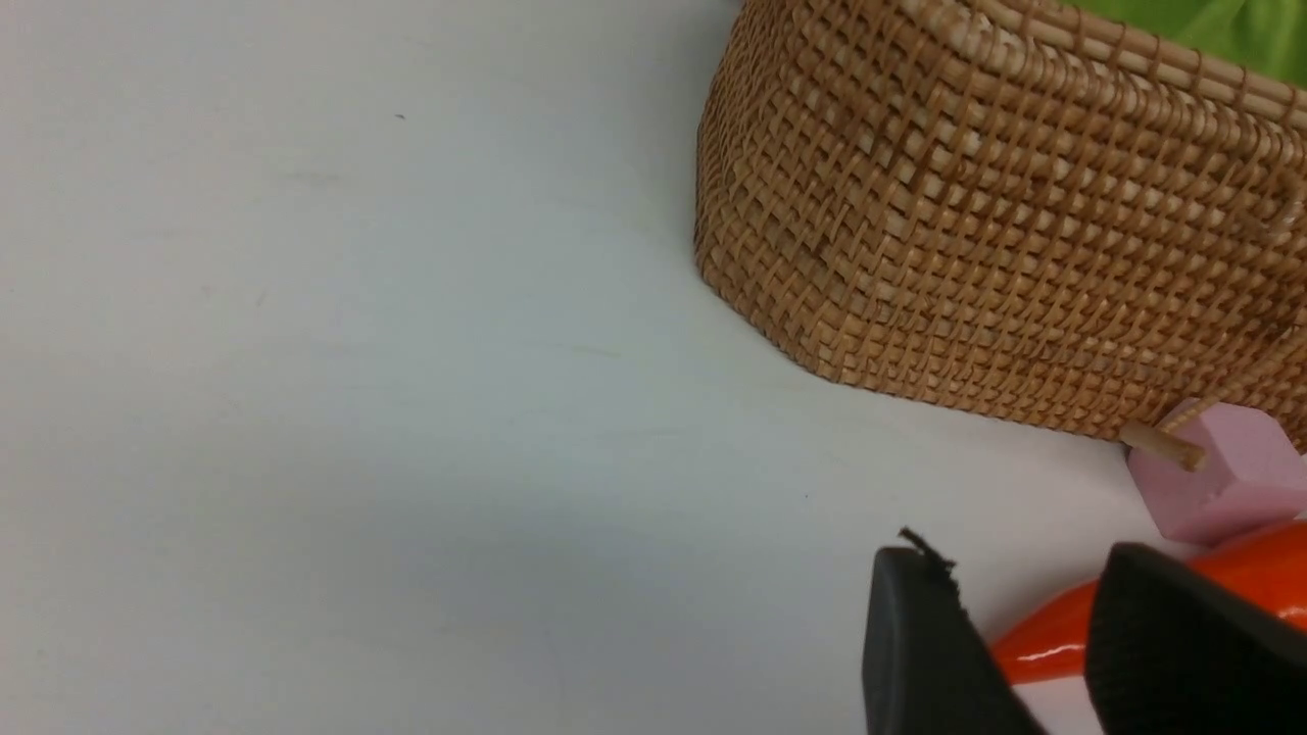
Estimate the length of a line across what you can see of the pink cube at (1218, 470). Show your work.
True size ~ 3.9 cm
Edges: (1193, 419), (1248, 530)
Apparent size = sqrt((1248 - 1193)**2 + (530 - 419)**2) = 124 px
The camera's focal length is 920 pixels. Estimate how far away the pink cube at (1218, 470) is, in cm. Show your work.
Depth = focal length * true size / apparent size = 920 * 3.9 / 124 = 28.9 cm
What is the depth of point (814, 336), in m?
0.300
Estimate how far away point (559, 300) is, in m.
0.300
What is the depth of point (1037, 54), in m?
0.234
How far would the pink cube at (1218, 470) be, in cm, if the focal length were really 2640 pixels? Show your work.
Depth = focal length * true size / apparent size = 2640 * 3.9 / 124 = 83.0 cm
